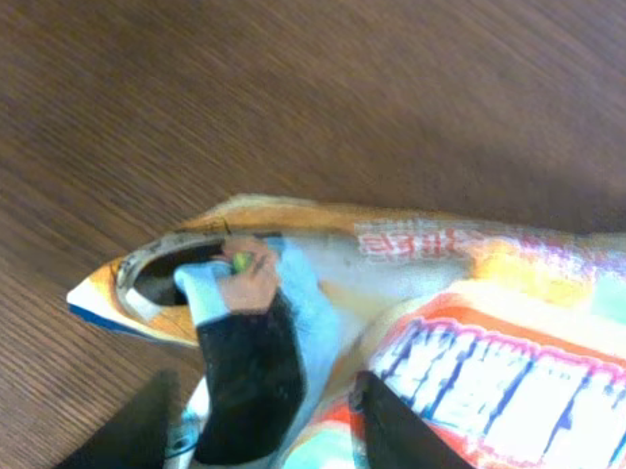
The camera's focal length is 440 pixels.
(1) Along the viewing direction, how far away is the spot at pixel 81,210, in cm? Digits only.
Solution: 14.0
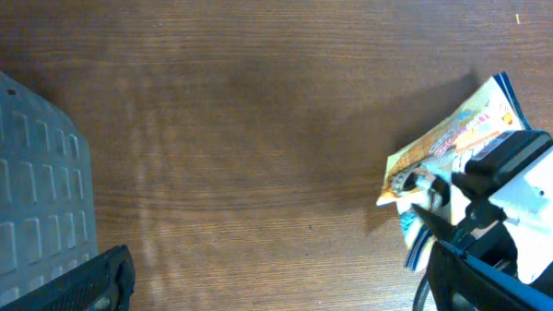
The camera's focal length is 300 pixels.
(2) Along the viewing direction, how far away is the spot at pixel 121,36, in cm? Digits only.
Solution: 33.2
